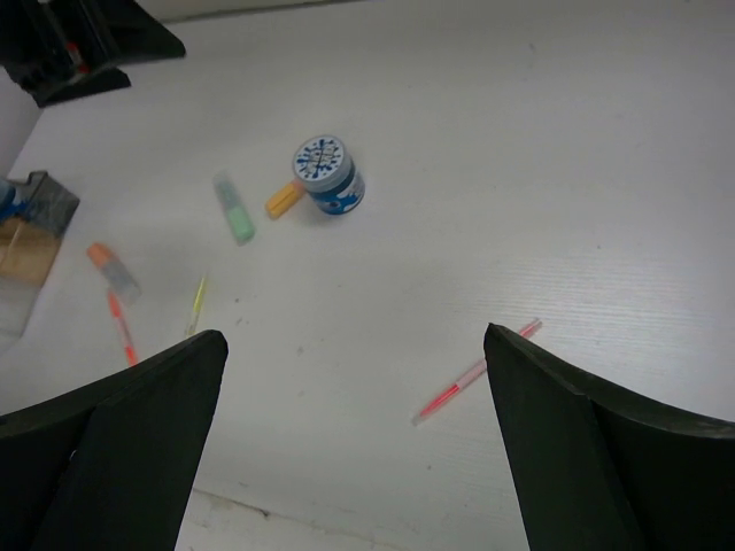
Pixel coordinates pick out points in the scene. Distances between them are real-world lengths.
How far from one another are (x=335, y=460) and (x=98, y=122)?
683mm

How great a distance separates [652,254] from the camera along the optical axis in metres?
0.428

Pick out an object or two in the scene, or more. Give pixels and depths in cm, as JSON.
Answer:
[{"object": "tan tray", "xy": [35, 214], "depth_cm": 62.3}]

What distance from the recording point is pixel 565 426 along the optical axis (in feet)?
0.270

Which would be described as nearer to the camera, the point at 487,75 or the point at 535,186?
the point at 535,186

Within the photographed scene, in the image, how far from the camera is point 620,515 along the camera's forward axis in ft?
0.210

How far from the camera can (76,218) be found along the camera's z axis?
673 millimetres

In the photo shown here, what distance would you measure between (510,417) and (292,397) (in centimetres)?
38.1

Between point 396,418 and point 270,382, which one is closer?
point 396,418

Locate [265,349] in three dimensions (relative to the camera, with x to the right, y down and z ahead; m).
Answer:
(-0.115, 0.078, 0.502)

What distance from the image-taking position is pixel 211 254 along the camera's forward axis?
57.4cm

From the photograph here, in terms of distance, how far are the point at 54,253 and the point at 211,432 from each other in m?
0.392

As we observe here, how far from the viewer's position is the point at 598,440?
0.228 feet

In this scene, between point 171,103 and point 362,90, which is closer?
point 362,90

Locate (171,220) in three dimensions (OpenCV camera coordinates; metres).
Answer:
(-0.270, -0.079, 0.616)

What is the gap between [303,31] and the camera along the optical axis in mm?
693

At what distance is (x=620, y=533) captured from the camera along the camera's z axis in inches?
2.61

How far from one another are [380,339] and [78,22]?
0.355m
